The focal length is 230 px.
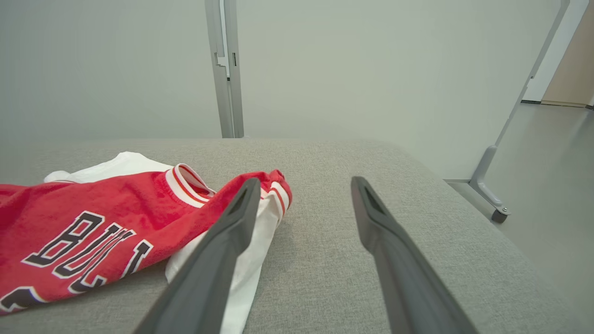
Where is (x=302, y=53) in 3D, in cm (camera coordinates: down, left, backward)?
(-33.1, -1.7, -67.0)

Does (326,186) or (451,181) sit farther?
(451,181)

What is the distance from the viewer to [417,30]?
653 mm

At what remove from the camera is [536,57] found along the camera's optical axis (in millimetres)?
698

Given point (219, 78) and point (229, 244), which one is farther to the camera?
point (219, 78)

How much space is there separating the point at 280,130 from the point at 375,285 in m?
0.637

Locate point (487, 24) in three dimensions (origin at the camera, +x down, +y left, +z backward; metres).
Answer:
(-0.420, -0.568, -0.650)

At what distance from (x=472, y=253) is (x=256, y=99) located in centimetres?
65.8

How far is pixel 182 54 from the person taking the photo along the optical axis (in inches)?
25.17

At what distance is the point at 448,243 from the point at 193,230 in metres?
0.280

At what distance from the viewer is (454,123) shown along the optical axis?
80.9cm

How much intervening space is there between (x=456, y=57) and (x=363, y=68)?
0.959 ft

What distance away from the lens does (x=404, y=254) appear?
0.068 m

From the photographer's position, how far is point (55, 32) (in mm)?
578

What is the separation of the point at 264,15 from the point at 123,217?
0.612 metres

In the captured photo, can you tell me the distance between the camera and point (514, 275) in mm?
237

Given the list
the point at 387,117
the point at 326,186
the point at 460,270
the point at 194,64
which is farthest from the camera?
the point at 387,117

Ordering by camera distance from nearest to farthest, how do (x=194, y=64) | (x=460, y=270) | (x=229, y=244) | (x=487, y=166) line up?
(x=229, y=244)
(x=460, y=270)
(x=194, y=64)
(x=487, y=166)

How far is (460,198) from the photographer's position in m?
0.356

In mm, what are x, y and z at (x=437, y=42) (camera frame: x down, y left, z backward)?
(-370, -422, -672)

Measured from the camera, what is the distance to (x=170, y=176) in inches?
9.96

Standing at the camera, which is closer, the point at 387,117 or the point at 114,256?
the point at 114,256
